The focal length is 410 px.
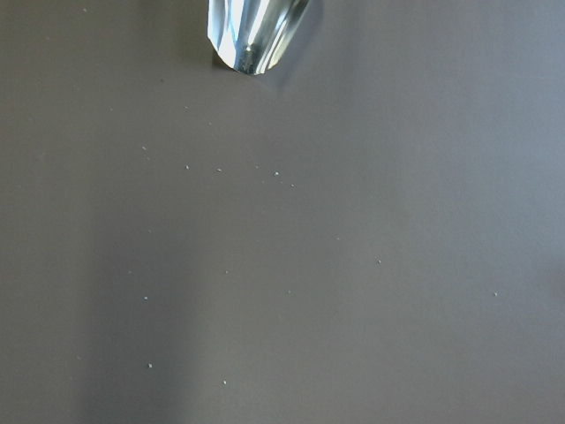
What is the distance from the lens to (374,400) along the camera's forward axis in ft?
1.22

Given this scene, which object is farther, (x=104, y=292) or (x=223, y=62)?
(x=223, y=62)

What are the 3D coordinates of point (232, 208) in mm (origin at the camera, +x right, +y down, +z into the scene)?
(-46, -2, 375)

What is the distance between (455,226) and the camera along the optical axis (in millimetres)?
387

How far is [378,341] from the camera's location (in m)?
0.38

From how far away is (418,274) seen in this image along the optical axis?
38.2 cm

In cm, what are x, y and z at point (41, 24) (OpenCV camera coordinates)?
(-22.5, -17.4, 37.9)

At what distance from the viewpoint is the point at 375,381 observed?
373mm

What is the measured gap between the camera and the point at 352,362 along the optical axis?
0.37 m

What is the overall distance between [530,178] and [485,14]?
6.67 inches

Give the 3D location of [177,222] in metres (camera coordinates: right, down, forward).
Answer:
(-0.096, 0.011, 0.372)

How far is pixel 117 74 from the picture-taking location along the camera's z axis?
37.9 centimetres

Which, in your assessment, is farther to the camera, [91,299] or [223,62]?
[223,62]

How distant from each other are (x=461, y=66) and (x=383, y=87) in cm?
8.1

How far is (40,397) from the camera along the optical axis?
1.167 feet

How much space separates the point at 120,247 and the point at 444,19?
14.95 inches

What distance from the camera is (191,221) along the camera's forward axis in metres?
0.37

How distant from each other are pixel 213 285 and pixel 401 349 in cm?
18.3

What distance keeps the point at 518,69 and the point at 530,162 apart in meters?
0.09

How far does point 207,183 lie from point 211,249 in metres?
0.06
